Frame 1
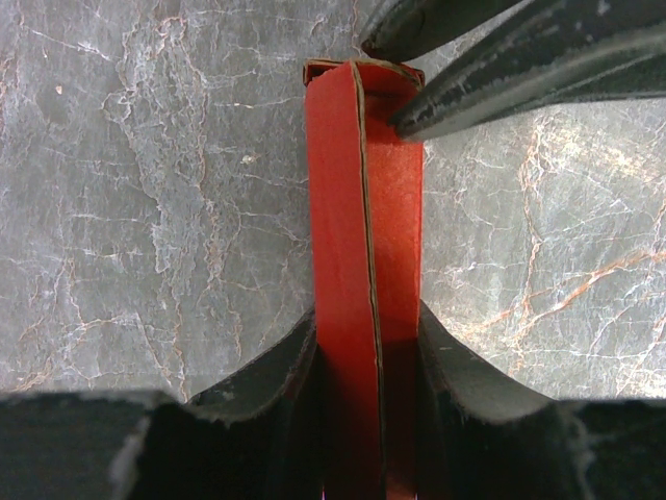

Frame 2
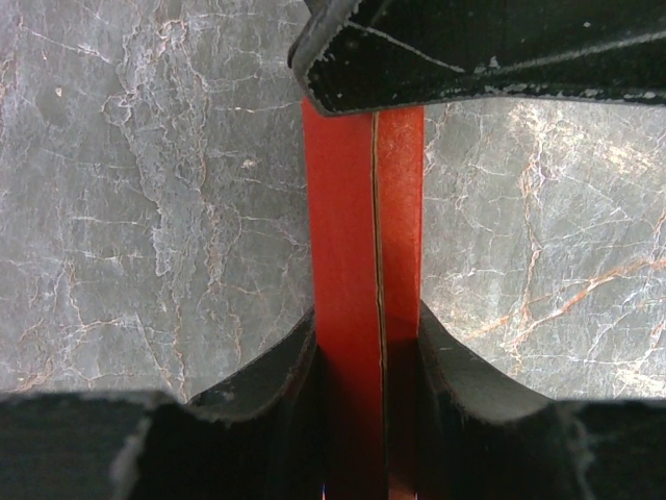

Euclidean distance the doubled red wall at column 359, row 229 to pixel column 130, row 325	14 cm
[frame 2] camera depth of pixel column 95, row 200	19 cm
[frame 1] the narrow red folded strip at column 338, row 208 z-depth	9 cm
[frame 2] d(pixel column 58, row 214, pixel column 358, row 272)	15 cm
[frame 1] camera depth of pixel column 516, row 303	18 cm
